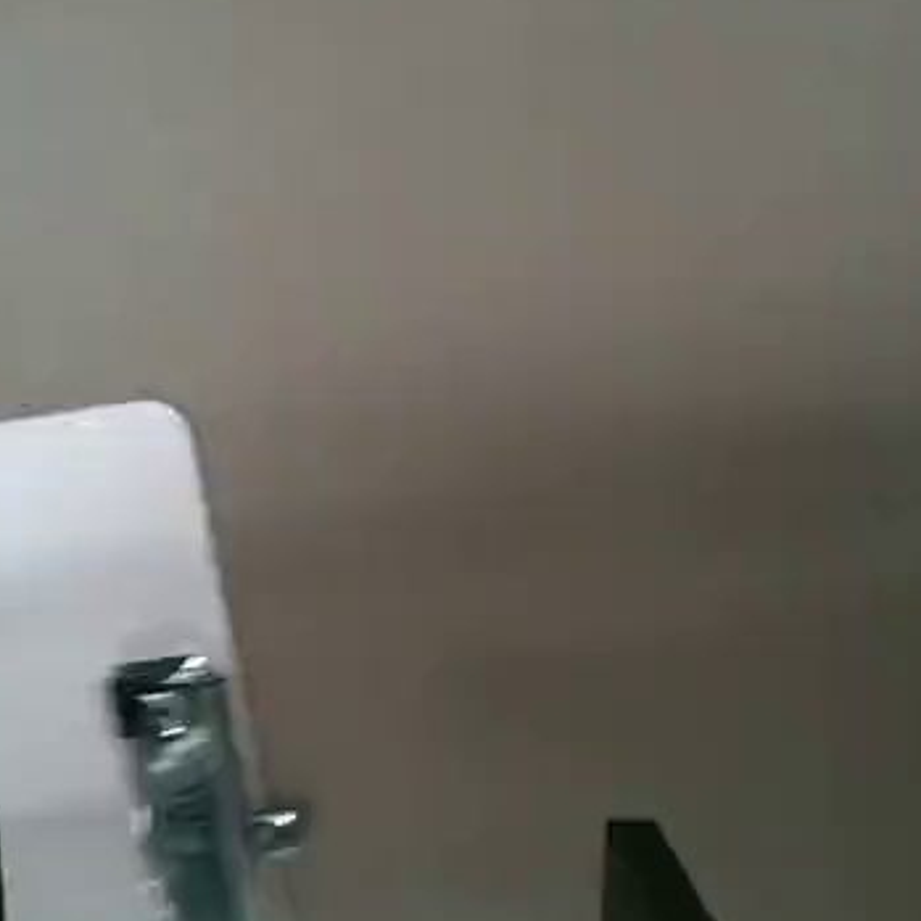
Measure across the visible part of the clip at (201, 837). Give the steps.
Real size: about 4.2 cm
Edge pixels: (141, 850), (303, 816)
Size in the image = sqrt((303 - 141)^2 + (850 - 816)^2) = 166 px
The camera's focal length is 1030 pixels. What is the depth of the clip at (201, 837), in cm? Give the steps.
Depth = focal length * real size / size in the image = 1030 * 4.2 / 166 = 26.1 cm
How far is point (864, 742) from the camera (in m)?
0.250
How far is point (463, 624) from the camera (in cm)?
24.6
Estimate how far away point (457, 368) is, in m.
0.235
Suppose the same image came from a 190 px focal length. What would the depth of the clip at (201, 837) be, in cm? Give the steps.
Depth = focal length * real size / size in the image = 190 * 4.2 / 166 = 4.8 cm
